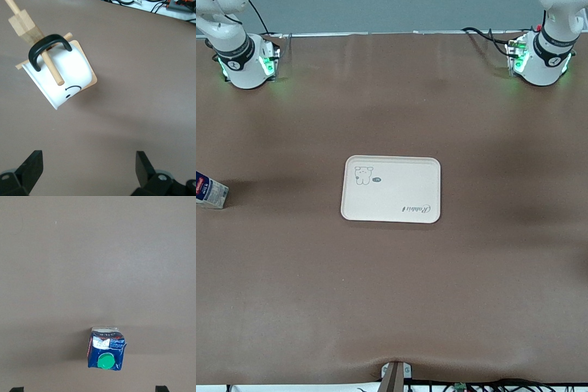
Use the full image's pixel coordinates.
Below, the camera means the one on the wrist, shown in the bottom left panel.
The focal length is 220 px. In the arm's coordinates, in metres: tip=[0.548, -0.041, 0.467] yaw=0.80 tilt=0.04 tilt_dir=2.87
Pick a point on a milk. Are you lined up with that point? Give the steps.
Milk: pixel (106, 350)
Going straight down, the gripper lands at: (102, 316)
Gap right in the image ≈ 0.010 m
Gap up in the image ≈ -0.042 m
Image right, in the arm's axes = (cos(yaw), sin(yaw)) = (cos(0.80), sin(0.80)) = (0.697, 0.717)
Image up, in the arm's axes = (-sin(yaw), cos(yaw)) = (-0.717, 0.697)
Move = gap right · image right + gap up · image up = 0.010 · (0.697, 0.717) + (-0.042) · (-0.717, 0.697) = (0.037, -0.022) m
Target = tip + move = (0.548, -0.041) + (0.037, -0.022) = (0.585, -0.063) m
Distance to move = √(0.037² + (-0.022)²) = 0.043 m
Lined up (within 0.02 m)? 0.043 ≥ 0.02, so no
